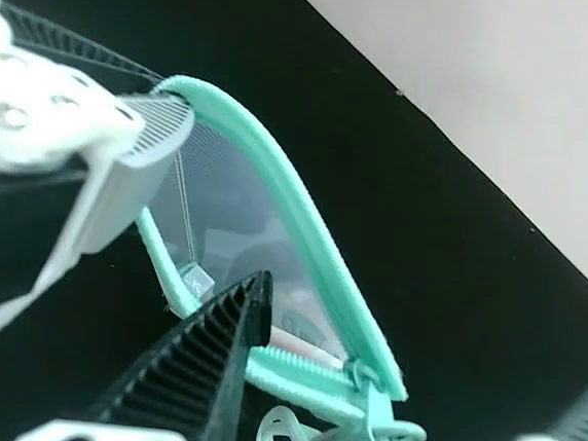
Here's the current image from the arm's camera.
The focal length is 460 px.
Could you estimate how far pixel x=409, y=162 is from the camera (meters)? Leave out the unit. 0.379
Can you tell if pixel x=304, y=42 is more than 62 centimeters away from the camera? No.
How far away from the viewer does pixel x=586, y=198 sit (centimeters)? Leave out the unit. 35.2
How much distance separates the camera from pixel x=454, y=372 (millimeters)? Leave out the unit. 315
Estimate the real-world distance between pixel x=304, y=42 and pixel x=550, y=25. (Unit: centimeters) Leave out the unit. 19.4
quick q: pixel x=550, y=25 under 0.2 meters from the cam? No.
